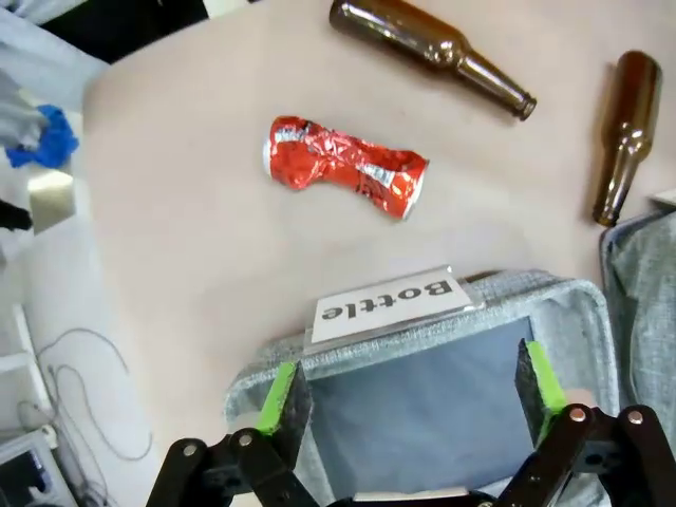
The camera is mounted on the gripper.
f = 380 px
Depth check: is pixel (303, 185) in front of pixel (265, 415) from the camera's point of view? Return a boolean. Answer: false
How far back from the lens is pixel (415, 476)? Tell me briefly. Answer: It's 0.307 m away.
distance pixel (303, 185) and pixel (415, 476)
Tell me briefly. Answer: approx 0.275 m
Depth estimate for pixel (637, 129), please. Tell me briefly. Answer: Depth: 0.255 m.
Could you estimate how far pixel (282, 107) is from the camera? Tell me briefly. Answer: Roughly 0.320 m.
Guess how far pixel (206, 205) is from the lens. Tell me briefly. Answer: It's roughly 0.323 m from the lens.
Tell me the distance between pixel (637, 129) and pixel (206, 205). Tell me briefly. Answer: My estimate is 0.397 m.
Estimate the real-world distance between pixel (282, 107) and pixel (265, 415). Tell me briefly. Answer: About 0.281 m, straight-line.
